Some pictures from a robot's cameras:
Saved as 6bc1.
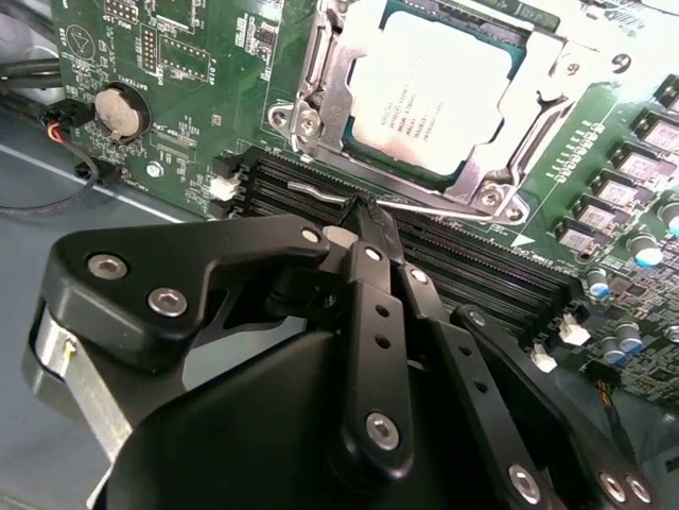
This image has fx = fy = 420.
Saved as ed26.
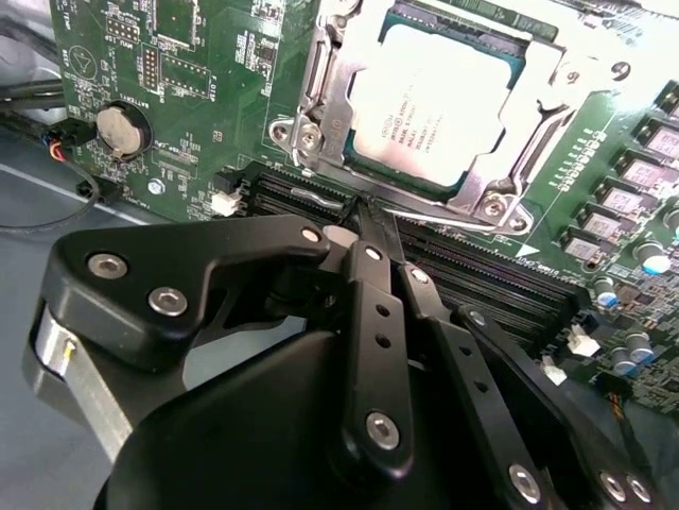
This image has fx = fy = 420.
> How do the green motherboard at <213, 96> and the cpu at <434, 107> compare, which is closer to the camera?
the cpu
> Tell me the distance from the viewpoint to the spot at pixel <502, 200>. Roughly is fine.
about 15 cm
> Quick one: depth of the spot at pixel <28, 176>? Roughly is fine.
about 20 cm
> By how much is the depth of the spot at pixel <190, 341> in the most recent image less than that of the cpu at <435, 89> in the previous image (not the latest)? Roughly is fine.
6 cm
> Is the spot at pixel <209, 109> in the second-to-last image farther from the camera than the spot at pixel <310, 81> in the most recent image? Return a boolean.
true
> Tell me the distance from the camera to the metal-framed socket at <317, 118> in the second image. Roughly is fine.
about 15 cm
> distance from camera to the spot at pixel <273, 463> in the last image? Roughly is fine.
about 6 cm
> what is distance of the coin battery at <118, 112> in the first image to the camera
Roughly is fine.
about 17 cm
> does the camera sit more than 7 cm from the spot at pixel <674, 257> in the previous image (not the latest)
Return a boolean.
true
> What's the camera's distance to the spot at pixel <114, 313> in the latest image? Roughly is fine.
about 7 cm
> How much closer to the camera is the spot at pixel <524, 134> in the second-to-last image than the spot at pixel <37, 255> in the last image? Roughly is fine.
3 cm
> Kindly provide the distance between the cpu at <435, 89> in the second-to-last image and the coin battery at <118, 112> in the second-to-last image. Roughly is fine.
about 13 cm
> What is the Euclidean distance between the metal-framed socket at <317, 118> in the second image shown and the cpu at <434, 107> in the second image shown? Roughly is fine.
about 4 cm
